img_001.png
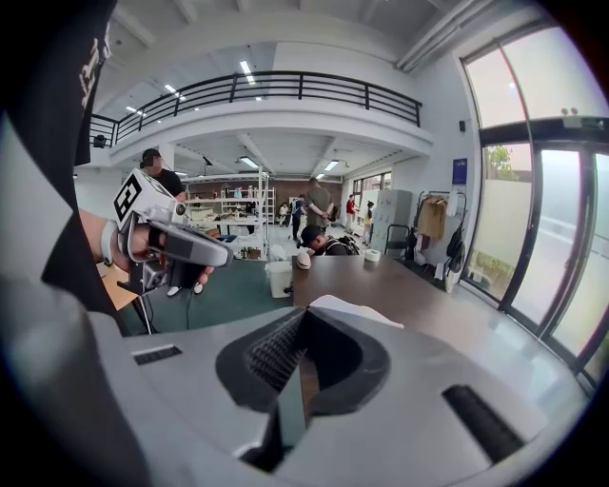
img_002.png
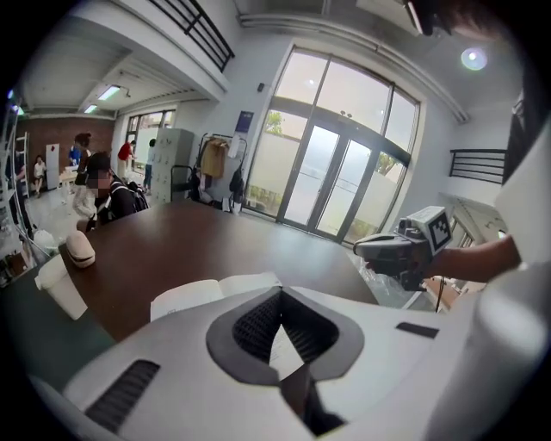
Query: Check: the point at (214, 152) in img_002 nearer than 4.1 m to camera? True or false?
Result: true
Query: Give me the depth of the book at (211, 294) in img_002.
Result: It's 0.27 m away.
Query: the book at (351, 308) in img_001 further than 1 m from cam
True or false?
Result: false
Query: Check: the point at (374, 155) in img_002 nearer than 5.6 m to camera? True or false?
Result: true
